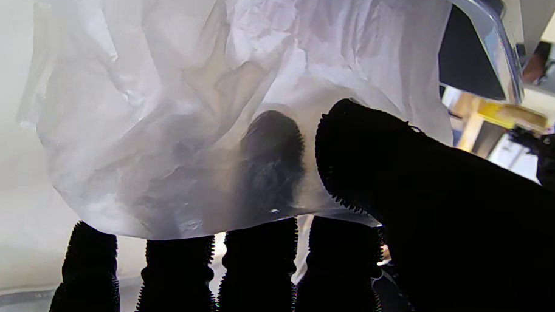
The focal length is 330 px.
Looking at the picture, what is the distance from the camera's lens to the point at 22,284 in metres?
0.404

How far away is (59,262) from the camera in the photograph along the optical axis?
0.411 m

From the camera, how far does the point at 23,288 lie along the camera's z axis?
1.356 feet

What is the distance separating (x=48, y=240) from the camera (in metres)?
0.380

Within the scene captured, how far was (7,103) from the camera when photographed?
289 mm

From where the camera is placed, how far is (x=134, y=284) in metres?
0.511

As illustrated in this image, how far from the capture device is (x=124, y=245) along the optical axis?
0.460 m

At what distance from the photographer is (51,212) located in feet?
1.195

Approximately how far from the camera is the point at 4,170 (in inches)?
12.16
